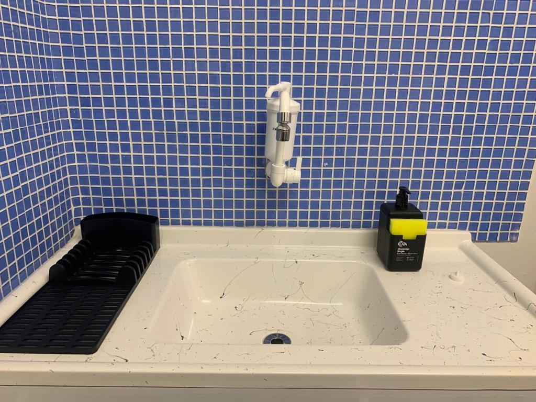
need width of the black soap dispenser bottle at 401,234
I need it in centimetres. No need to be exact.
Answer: Something like 10 centimetres.
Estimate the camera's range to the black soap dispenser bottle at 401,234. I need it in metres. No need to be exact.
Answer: The depth is 1.21 metres.
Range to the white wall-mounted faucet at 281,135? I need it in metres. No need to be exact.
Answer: Somewhere near 1.14 metres.
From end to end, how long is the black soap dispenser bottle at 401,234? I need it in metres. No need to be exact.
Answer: Looks like 0.18 metres.
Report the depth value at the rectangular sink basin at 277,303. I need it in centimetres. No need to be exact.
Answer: The rectangular sink basin at 277,303 sits about 129 centimetres away.
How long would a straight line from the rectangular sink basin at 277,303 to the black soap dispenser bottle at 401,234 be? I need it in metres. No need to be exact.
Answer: My estimate is 0.33 metres.
